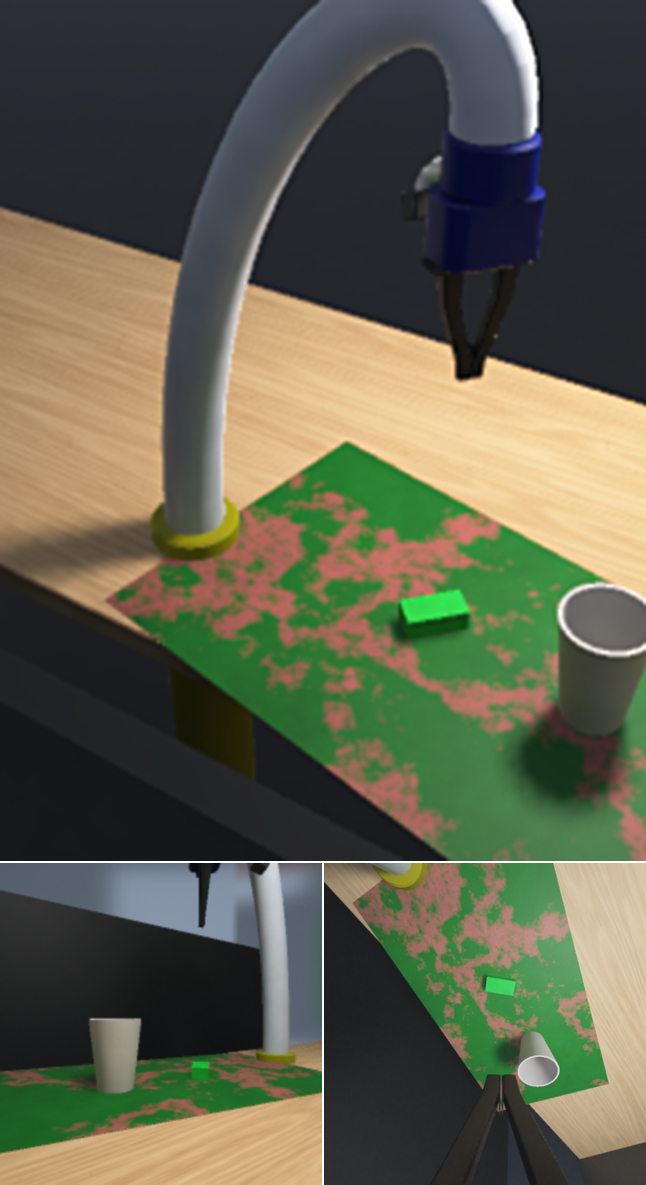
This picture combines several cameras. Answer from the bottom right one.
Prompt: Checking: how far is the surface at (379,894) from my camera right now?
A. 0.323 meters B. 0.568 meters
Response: A.

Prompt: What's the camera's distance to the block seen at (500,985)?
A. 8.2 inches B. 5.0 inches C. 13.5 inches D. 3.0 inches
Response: C.

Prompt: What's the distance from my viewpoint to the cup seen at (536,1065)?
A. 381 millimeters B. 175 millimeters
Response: A.

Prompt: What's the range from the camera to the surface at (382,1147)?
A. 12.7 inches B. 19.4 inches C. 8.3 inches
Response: B.

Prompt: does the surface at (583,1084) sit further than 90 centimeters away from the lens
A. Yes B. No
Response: B.

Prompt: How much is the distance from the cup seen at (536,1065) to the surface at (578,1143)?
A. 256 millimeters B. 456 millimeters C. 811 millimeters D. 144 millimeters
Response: B.

